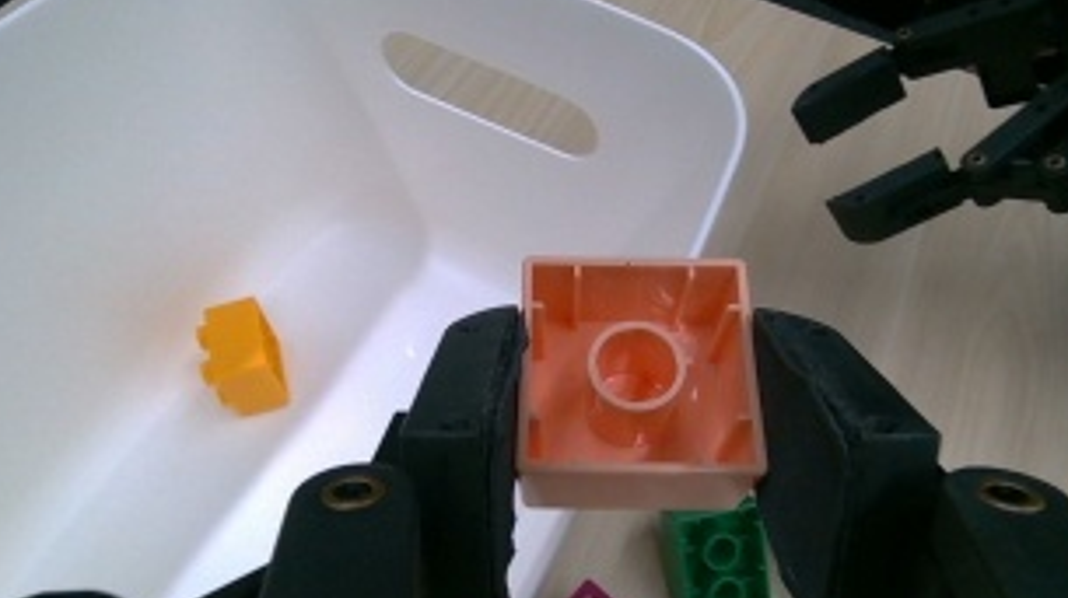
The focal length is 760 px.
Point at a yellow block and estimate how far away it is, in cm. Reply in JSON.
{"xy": [243, 354], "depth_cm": 27.2}
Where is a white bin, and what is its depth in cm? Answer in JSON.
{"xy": [43, 229], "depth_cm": 22.5}
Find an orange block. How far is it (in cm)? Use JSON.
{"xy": [639, 382], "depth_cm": 11.0}
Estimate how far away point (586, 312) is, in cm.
11.4
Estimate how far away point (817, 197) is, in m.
0.387
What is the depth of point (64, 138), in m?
0.218
